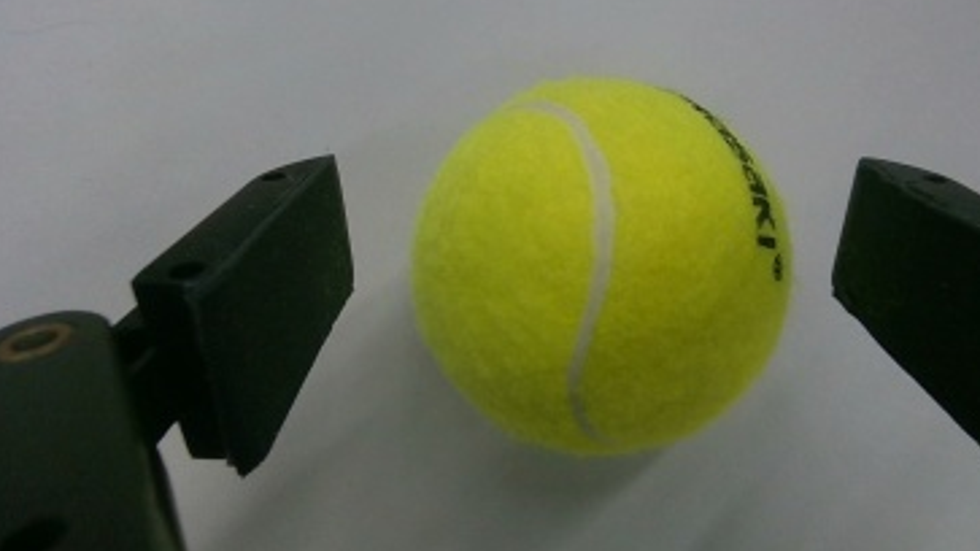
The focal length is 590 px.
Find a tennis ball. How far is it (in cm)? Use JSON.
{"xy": [600, 244], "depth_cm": 7.7}
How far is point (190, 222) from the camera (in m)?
0.131
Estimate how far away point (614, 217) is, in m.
0.078
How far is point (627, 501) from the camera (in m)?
0.127
